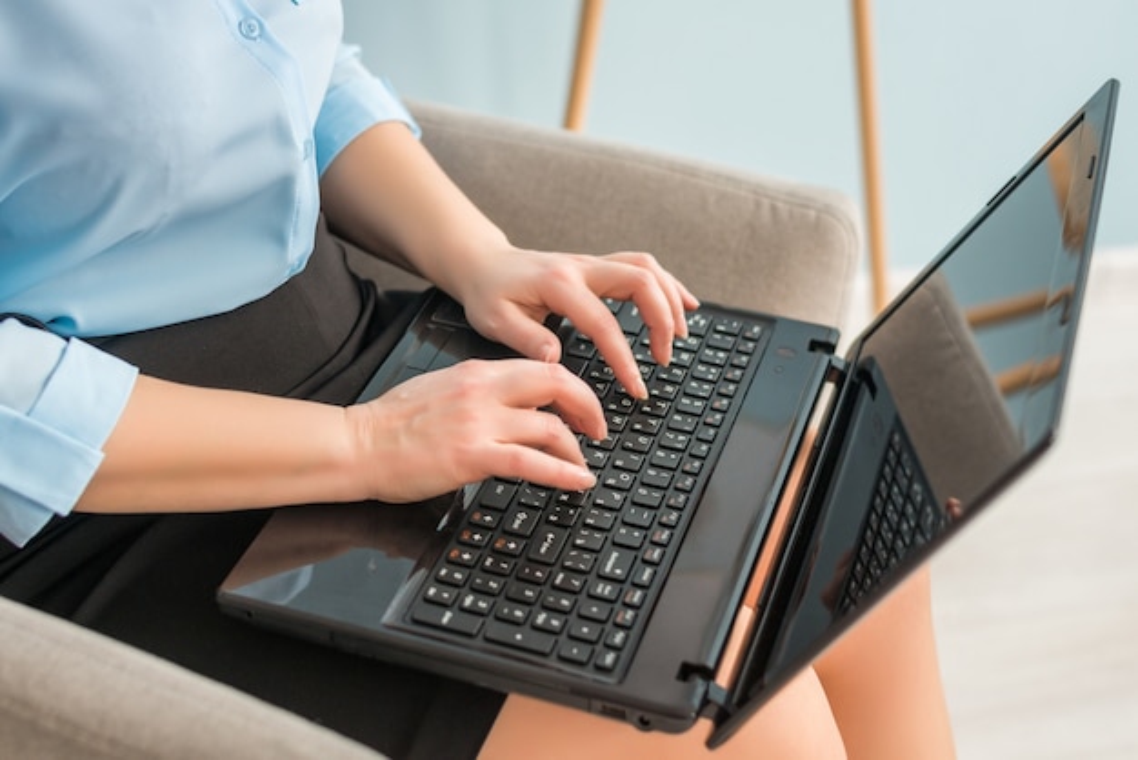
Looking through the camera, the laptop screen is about 111.0 cm away.
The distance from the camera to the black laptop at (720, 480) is 115.0 cm.
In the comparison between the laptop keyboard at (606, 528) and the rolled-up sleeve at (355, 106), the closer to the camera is the laptop keyboard.
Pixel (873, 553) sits 106.1 cm from the camera.
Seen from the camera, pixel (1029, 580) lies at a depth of 172.5 cm.
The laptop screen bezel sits 108.6 cm from the camera.
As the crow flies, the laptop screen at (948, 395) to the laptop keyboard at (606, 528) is 18.1 cm.
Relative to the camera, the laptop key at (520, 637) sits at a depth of 105.2 cm.
